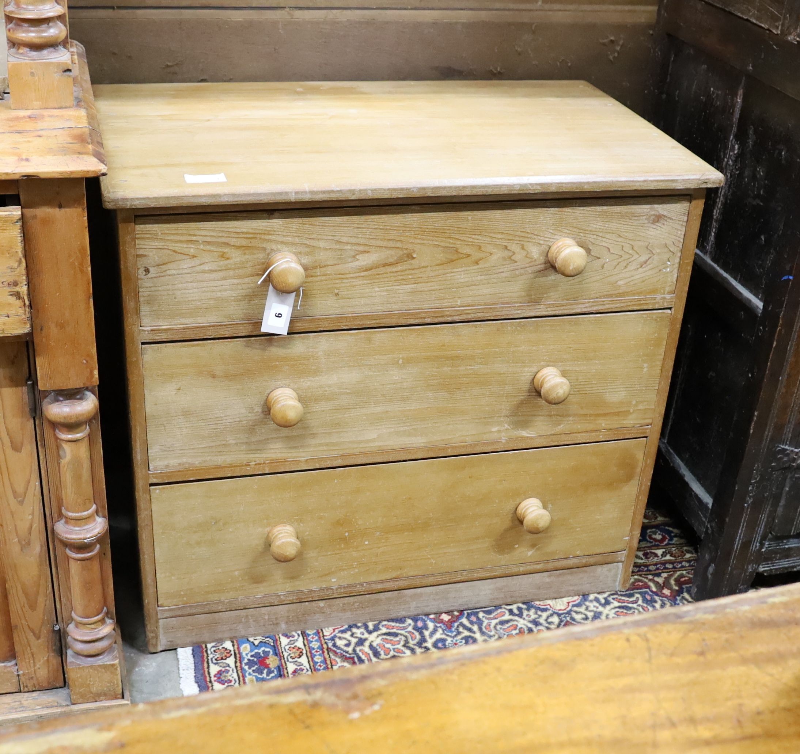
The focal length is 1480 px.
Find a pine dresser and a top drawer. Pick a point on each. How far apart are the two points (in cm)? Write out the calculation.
Pine dresser: pixel (389, 341), depth ≈ 221.9 cm
Top drawer: pixel (404, 265), depth ≈ 216.3 cm
Offset across the image ≈ 11.2 cm
Depth offset = 221.9 - 216.3 = 5.6 cm
Total distance = sqrt(offset across the image^2 + depth offset^2) = sqrt(11.2^2 + 5.6^2) = 12.5 cm
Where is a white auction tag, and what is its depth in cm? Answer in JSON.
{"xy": [277, 312], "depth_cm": 213.2}
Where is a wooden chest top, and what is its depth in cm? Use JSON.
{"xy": [378, 143], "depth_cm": 222.7}
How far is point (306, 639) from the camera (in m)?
2.441
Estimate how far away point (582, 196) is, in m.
2.183
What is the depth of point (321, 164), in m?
2.129
